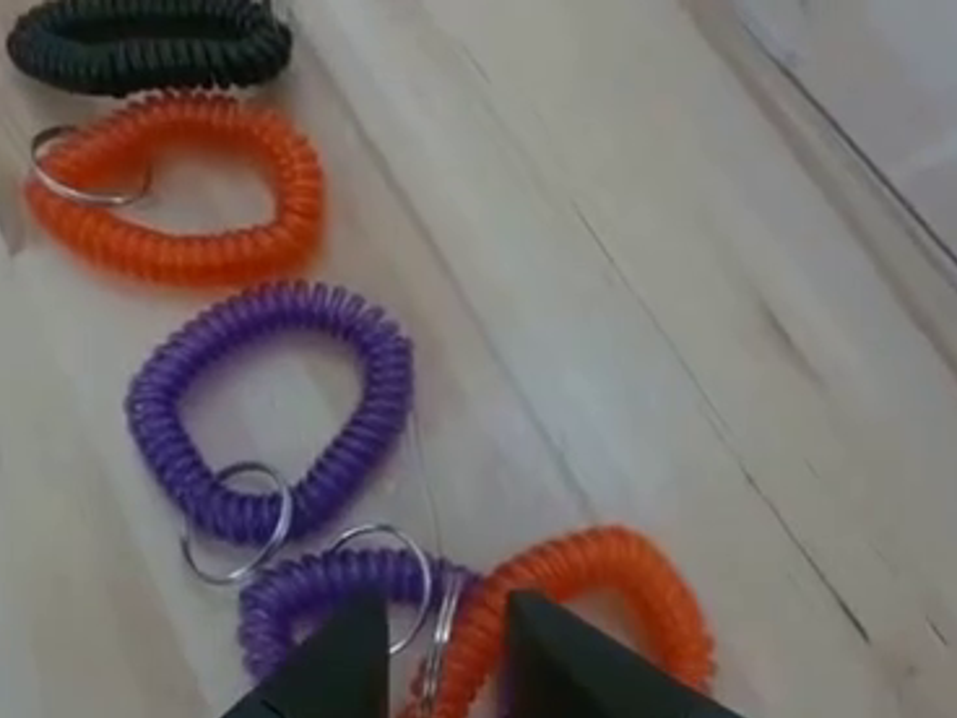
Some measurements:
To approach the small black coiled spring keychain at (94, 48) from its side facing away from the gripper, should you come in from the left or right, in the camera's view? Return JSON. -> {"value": "left"}
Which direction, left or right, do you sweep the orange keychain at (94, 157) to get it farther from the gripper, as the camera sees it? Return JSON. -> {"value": "left"}
